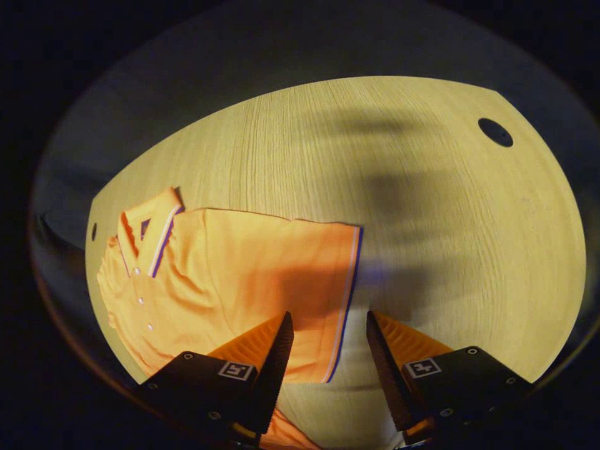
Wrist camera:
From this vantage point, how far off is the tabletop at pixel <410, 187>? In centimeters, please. 13.1 cm
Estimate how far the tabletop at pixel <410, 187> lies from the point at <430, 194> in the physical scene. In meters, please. 0.017 m
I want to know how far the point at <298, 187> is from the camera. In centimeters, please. 15.6 cm
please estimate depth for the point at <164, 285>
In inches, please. 7.0 in
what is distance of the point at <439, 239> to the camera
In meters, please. 0.114 m
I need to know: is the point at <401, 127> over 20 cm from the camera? no
